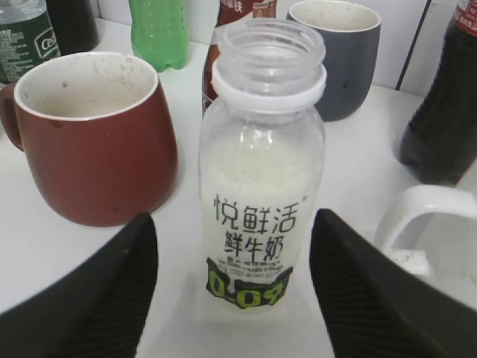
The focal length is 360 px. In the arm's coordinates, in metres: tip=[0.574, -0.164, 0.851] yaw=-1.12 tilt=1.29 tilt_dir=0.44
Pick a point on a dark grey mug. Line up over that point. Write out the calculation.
Dark grey mug: pixel (348, 25)
Spot straight below the gripper: (228, 354)
Offset right in the picture ≈ 0.108 m
Offset up in the picture ≈ 0.257 m
Picture right, in the arm's axes = (cos(yaw), sin(yaw)) = (cos(-1.12), sin(-1.12)) = (0.436, -0.900)
Picture up, in the arm's axes = (-sin(yaw), cos(yaw)) = (0.900, 0.436)
Move = offset right · picture right + offset up · picture up = 0.108 · (0.436, -0.900) + 0.257 · (0.900, 0.436) = (0.278, 0.015) m
New position = tip + move = (0.574, -0.164) + (0.278, 0.015) = (0.852, -0.149) m
Distance to move = √(0.278² + 0.015²) = 0.278 m
Lined up to begin with (within 0.02 m)? 0.278 ≥ 0.02, so no
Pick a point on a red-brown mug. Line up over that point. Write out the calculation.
Red-brown mug: pixel (101, 92)
Spot straight below the gripper: (228, 354)
Offset right in the picture ≈ -0.088 m
Offset up in the picture ≈ 0.151 m
Picture right, in the arm's axes = (cos(yaw), sin(yaw)) = (cos(-1.12), sin(-1.12)) = (0.436, -0.900)
Picture up, in the arm's axes = (-sin(yaw), cos(yaw)) = (0.900, 0.436)
Move = offset right · picture right + offset up · picture up = -0.088 · (0.436, -0.900) + 0.151 · (0.900, 0.436) = (0.098, 0.145) m
New position = tip + move = (0.574, -0.164) + (0.098, 0.145) = (0.672, -0.019) m
Distance to move = √(0.098² + 0.145²) = 0.175 m
Lined up to begin with (within 0.02 m)? 0.175 ≥ 0.02, so no
